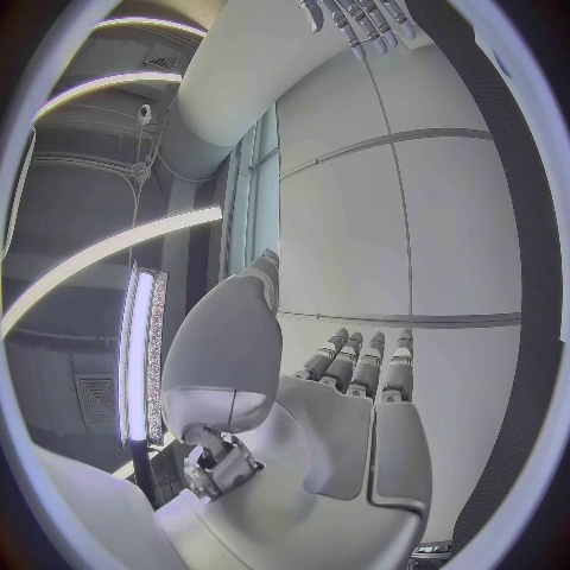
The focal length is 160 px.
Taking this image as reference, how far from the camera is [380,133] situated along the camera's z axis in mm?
713

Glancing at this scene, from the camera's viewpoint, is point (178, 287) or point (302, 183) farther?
point (178, 287)

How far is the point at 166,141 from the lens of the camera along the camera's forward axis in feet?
3.50

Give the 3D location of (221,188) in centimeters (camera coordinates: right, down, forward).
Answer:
(-82.7, -100.7, 177.4)

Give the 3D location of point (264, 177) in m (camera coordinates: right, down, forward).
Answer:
(-0.289, -1.110, 1.821)

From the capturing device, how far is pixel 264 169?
5.955 feet

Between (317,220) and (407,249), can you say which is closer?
(407,249)

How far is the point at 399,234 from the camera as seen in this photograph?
2.359ft

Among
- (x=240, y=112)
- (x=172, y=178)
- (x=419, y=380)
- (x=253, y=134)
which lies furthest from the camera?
(x=253, y=134)

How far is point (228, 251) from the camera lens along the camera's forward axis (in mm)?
1808

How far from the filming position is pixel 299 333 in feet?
3.57

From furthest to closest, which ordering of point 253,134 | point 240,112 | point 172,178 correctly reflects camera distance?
point 253,134, point 172,178, point 240,112

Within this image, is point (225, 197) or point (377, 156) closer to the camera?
point (377, 156)

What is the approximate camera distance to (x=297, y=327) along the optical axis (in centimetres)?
110.9

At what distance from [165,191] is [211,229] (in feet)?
2.26

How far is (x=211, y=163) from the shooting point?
150.7cm

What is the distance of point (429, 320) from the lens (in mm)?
626

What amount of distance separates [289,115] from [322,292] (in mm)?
1301

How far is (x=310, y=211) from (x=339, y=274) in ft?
1.34

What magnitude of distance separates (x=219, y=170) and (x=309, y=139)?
4.626 ft

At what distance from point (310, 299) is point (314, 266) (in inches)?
7.12

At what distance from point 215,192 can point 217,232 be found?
533 mm

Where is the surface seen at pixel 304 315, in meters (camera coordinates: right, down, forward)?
(0.120, 0.151, 1.111)
